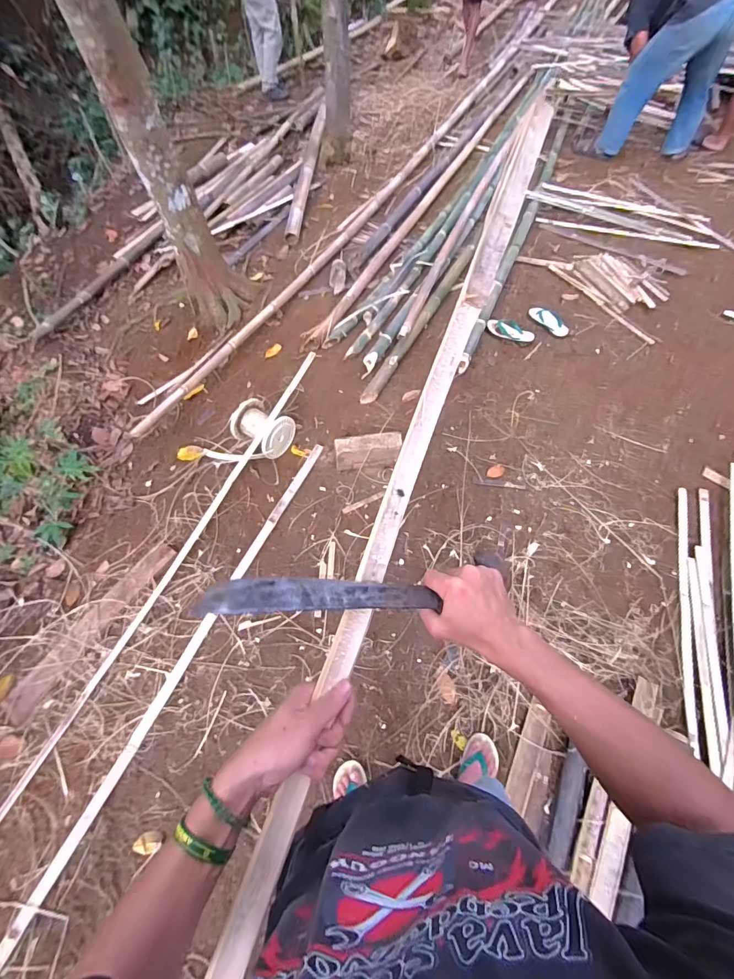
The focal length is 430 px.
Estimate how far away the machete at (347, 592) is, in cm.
47.0
